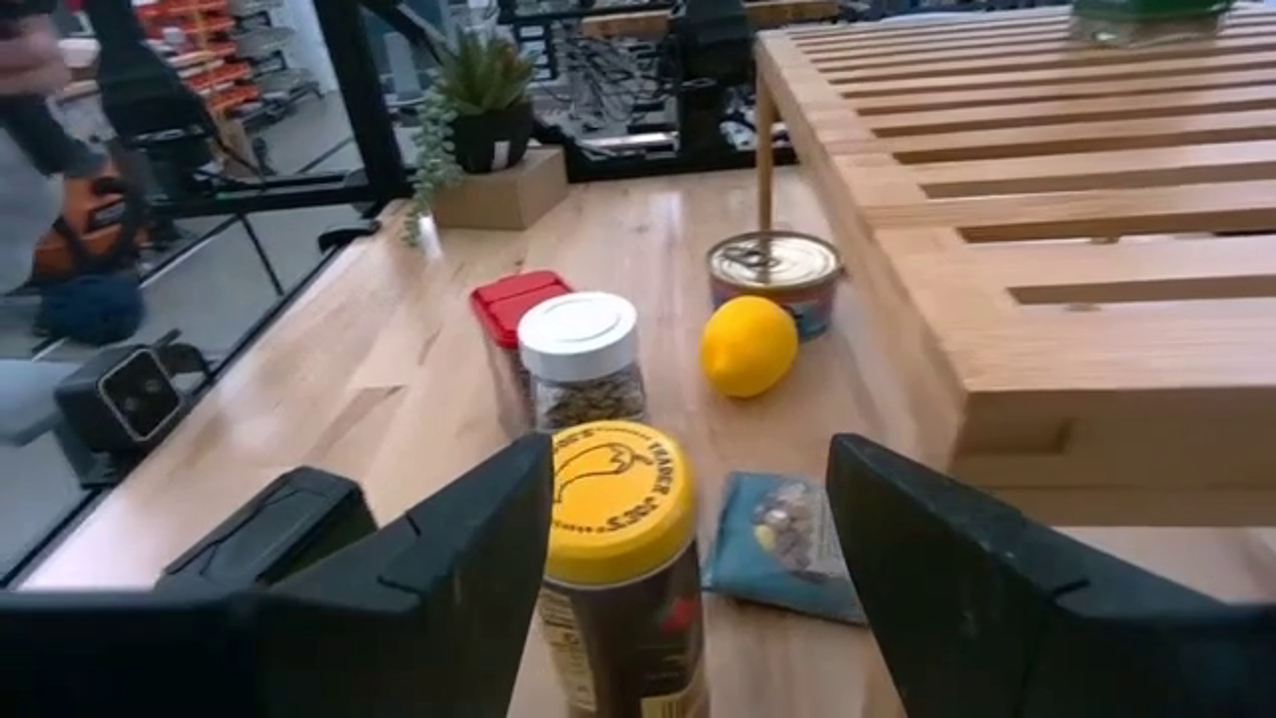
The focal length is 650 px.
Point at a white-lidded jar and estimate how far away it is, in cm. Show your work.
Pixel: (579, 330)
Opposite edges: (526, 366), (637, 352)
Span in the image = √((637 - 526)² + (366 - 352)²) = 112 px
Physical span ≈ 4.1 cm
Depth = focal length · physical span / span in the image = 650 · 4.1 / 112 = 23.8 cm
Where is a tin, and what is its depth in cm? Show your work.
Pixel: (786, 272)
Opposite edges: (711, 251), (834, 298)
Span in the image = √((834 - 711)² + (298 - 251)²) = 132 px
Physical span ≈ 8.6 cm
Depth = focal length · physical span / span in the image = 650 · 8.6 / 132 = 42.3 cm
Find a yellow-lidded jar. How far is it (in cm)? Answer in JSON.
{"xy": [623, 627], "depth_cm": 16.4}
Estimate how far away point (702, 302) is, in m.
0.465
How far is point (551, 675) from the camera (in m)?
0.238
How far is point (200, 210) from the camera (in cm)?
75.7
